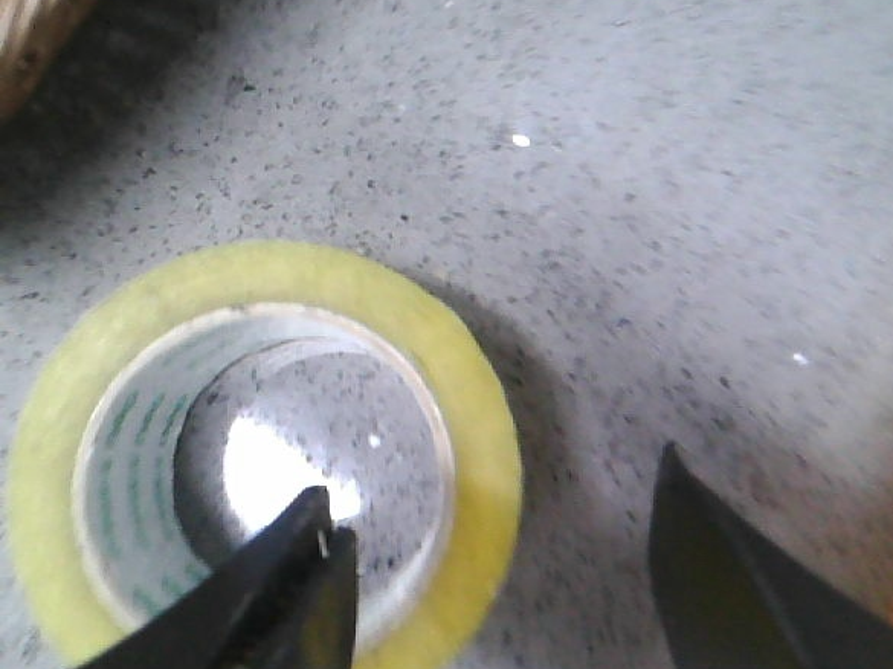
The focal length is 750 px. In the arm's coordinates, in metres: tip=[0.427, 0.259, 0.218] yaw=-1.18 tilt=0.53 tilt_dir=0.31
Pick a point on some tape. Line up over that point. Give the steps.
Tape: pixel (219, 304)
Where the gripper would land: (491, 514)
Offset right in the picture ~ -0.059 m
Offset up in the picture ~ 0.047 m
Picture right, in the arm's axes = (cos(yaw), sin(yaw)) = (cos(-1.18), sin(-1.18)) = (0.381, -0.925)
Picture up, in the arm's axes = (-sin(yaw), cos(yaw)) = (0.925, 0.381)
Move = offset right * picture right + offset up * picture up = -0.059 * (0.381, -0.925) + 0.047 * (0.925, 0.381) = (0.021, 0.072) m
Target = tip + move = (0.427, 0.259) + (0.021, 0.072) = (0.448, 0.331) m
Distance to move = sqrt(0.021**2 + 0.072**2) = 0.075 m
Already lined up (within 0.02 m)? 0.075 >= 0.02, so no
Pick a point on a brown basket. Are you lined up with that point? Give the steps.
Brown basket: pixel (41, 11)
Where the gripper would land: (491, 514)
Offset right in the picture ~ -0.096 m
Offset up in the picture ~ 0.110 m
Picture right, in the arm's axes = (cos(yaw), sin(yaw)) = (cos(-1.18), sin(-1.18)) = (0.381, -0.925)
Picture up, in the arm's axes = (-sin(yaw), cos(yaw)) = (0.925, 0.381)
Move = offset right * picture right + offset up * picture up = -0.096 * (0.381, -0.925) + 0.110 * (0.925, 0.381) = (0.065, 0.131) m
Target = tip + move = (0.427, 0.259) + (0.065, 0.131) = (0.492, 0.390) m
Distance to move = sqrt(0.065**2 + 0.131**2) = 0.146 m
Lined up (within 0.02 m)? 0.146 >= 0.02, so no
